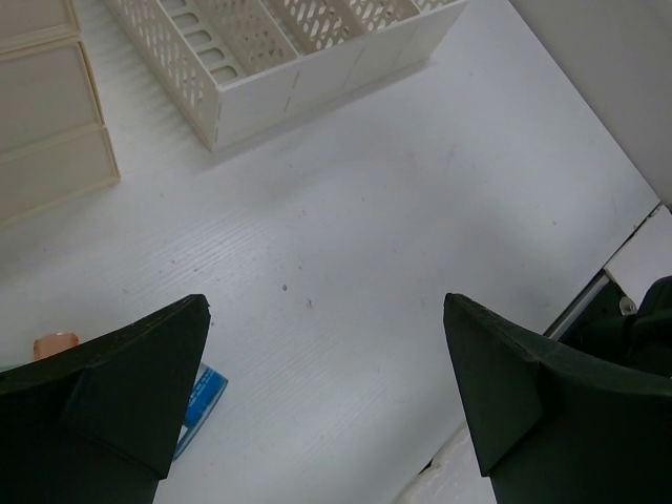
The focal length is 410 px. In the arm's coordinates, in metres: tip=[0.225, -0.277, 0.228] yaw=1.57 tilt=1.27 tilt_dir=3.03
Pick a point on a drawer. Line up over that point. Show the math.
Drawer: at (28, 21)
Where the gripper would land: (244, 364)
Gap right in the picture ≈ -0.132 m
Gap up in the picture ≈ 0.133 m
Picture right, in the arm's axes = (cos(yaw), sin(yaw)) = (cos(1.57), sin(1.57)) = (0.001, 1.000)
Picture up, in the arm's axes = (-sin(yaw), cos(yaw)) = (-1.000, 0.001)
Move = gap right * picture right + gap up * picture up = -0.132 * (0.001, 1.000) + 0.133 * (-1.000, 0.001) = (-0.133, -0.132) m
New position = tip + move = (0.225, -0.277) + (-0.133, -0.132) = (0.092, -0.409) m
Distance to move = sqrt((-0.133)^2 + (-0.132)^2) = 0.187 m
Lined up before moving (within 0.02 m)? 0.187 >= 0.02, so no
